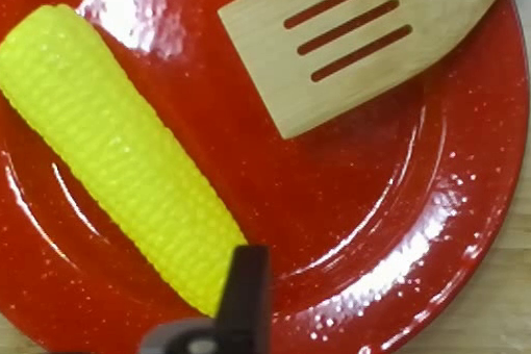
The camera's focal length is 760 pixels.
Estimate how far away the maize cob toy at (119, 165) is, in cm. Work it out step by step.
True size ≈ 3.9 cm
Endpoints: (89, 192), (165, 126)
Size in pixels = √((165 - 89)² + (192 - 126)²) = 101 px
Depth = focal length × true size / size in pixels = 760 × 3.9 / 101 = 29.3 cm
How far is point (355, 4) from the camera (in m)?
0.304
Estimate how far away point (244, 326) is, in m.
0.125
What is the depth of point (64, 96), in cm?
29.0
